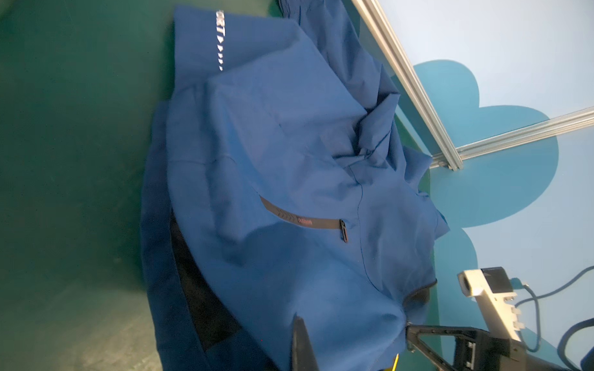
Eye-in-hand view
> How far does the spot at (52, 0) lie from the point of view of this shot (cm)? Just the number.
17.6
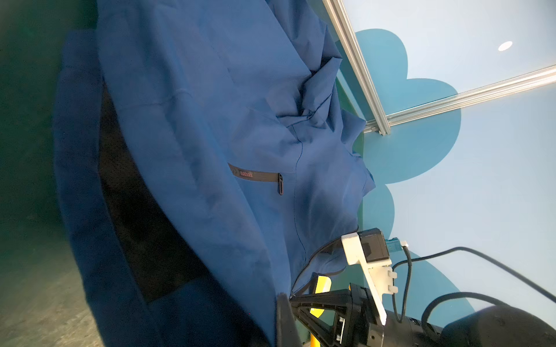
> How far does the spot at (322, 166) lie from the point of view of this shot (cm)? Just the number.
35.0
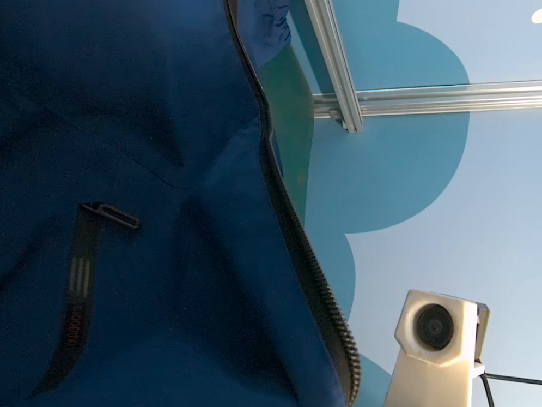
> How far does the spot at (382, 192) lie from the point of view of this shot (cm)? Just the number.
71.4
